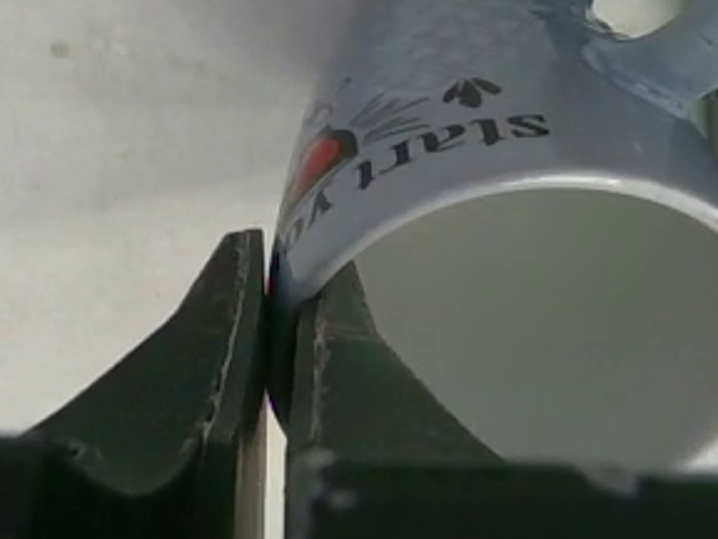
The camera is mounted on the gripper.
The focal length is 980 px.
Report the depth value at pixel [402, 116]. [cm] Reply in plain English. Looking through the camera, pixel [402, 116] is about 12.5 cm away.
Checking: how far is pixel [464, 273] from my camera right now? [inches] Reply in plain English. The depth of pixel [464, 273] is 6.4 in.
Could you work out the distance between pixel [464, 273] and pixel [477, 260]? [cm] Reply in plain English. Straight-line distance, pixel [464, 273] to pixel [477, 260]: 0.3 cm.
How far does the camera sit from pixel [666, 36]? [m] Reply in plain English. Relative to the camera, pixel [666, 36] sits at a depth of 0.124 m.
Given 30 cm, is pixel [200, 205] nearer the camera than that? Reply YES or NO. YES.
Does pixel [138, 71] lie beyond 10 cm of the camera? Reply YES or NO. YES.
